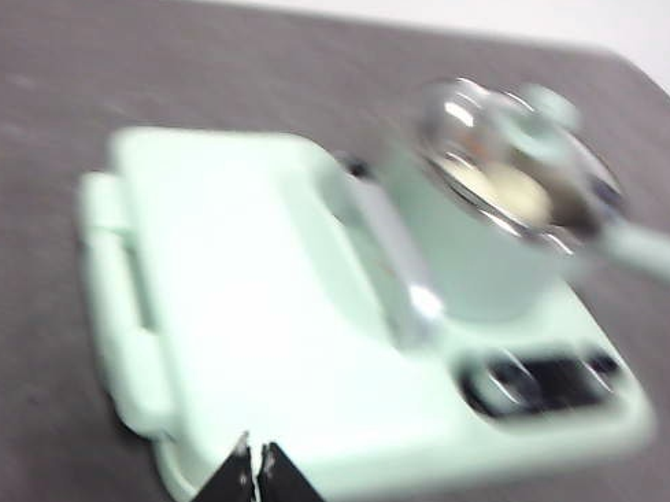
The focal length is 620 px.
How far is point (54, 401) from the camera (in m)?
0.381
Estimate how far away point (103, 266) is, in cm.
36.3
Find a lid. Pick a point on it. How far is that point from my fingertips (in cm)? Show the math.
Where the fingertips would meet: at (261, 464), depth ~ 12.3 cm
Lid: at (507, 152), depth ~ 41.0 cm
Forward = object depth - fingertip depth = 41.0 - 12.3 = 28.7 cm
Right of the fingertips ~ 16.3 cm
Down from the fingertips ~ -13.6 cm
Total distance = sqrt(forward**2 + right**2 + down**2) = sqrt(28.7**2 + 16.3**2 + (-13.6)**2) = 35.7 cm
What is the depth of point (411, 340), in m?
0.355
